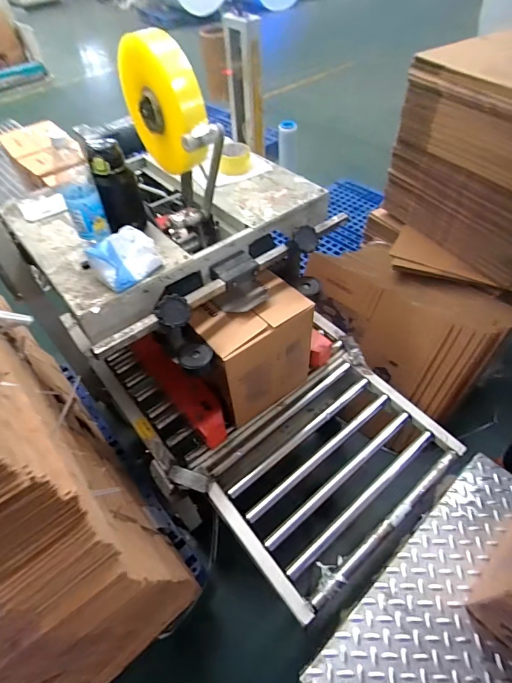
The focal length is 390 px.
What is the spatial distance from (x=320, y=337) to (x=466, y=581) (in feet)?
2.228

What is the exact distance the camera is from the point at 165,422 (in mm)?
1138

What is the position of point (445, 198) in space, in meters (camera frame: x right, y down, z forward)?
(0.594, -0.446, 1.214)

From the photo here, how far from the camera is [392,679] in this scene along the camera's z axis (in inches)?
29.69

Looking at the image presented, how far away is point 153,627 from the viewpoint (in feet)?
3.417

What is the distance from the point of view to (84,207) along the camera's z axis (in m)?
0.773

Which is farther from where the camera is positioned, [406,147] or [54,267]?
[406,147]

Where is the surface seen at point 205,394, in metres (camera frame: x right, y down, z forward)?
(-0.138, 0.145, 1.065)

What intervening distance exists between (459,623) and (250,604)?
72.6 cm

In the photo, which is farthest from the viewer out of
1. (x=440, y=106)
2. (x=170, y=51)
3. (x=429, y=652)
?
(x=440, y=106)

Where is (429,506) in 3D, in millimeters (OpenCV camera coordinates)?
(433, 411, 965)

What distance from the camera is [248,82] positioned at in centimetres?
104.0

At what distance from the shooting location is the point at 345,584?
0.877 m

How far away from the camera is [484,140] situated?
1.032 metres

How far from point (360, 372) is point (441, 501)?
406 mm

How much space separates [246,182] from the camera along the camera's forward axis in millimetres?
1018

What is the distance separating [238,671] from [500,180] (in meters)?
1.673

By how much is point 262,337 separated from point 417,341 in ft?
2.325

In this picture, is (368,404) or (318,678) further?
(368,404)

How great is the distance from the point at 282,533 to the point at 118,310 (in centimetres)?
66.2

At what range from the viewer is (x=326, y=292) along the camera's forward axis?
1572 mm

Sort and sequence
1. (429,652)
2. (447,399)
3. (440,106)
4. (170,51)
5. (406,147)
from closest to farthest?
(170,51), (429,652), (440,106), (406,147), (447,399)

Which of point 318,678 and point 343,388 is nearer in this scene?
point 318,678
